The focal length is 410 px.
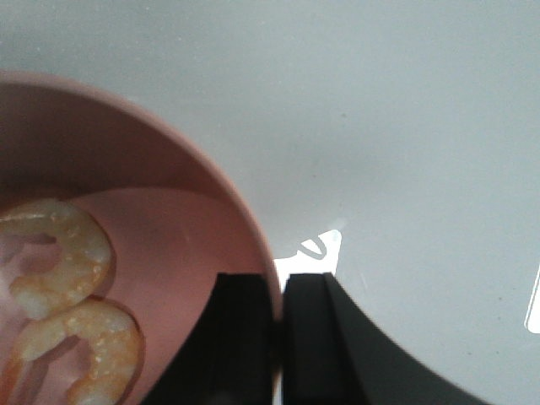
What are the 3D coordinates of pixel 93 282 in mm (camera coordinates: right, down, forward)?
(-63, 32, 150)

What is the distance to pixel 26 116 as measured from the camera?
0.402 feet

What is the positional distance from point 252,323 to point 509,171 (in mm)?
139

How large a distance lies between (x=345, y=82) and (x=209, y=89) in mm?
52

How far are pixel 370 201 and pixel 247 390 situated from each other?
0.114 meters

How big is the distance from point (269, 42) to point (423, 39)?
6.0 cm

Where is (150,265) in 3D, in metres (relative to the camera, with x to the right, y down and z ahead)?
(-0.044, 0.027, 0.155)

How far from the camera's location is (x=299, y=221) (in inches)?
6.65

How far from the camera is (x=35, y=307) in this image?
0.483ft

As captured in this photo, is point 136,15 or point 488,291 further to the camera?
point 488,291

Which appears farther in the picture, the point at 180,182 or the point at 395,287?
the point at 395,287

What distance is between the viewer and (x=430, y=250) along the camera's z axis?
0.577 feet

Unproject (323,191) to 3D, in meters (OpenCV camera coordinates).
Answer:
(0.023, 0.000, 0.168)

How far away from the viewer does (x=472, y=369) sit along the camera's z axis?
187 mm

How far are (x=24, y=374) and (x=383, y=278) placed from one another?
140 millimetres

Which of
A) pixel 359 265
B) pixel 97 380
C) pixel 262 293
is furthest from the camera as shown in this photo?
pixel 359 265

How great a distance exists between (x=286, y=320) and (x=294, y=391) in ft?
0.062

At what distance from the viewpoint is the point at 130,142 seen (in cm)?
13.7

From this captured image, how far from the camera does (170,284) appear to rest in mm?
156

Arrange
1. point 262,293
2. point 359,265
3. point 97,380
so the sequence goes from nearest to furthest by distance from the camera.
1. point 262,293
2. point 97,380
3. point 359,265

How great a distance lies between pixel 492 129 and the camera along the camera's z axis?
0.557 feet

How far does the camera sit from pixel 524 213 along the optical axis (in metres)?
0.177
